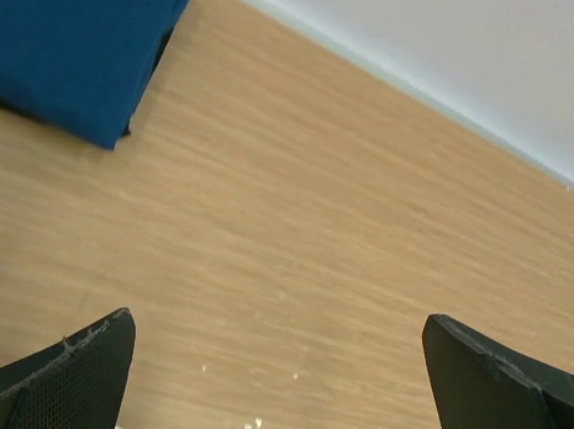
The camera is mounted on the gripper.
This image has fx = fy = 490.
Operator: My fingers vs the navy cloth @ (61, 40): how far apart, left to right? Write numbers in words.
Robot: sixteen centimetres left
Operator: Give the depth of the navy cloth @ (61, 40) relative to the camera. Write numbers in words.
Robot: thirty-five centimetres
